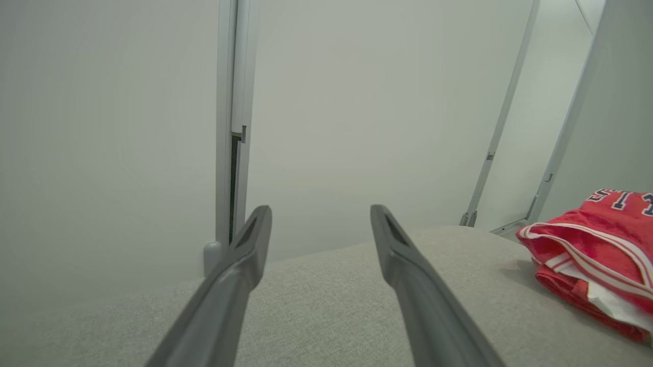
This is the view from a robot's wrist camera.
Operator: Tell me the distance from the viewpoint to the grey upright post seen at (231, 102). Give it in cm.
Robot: Close to 49.8 centimetres.
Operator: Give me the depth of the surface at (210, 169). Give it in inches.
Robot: About 20.4 inches from the camera.
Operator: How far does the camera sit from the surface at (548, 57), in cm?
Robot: It's 103.8 centimetres away.
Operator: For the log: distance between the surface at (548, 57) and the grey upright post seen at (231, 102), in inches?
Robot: Estimated: 52.6 inches.
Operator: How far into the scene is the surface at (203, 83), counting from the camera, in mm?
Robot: The camera is 459 millimetres from the surface at (203, 83).
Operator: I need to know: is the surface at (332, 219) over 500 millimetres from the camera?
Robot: yes
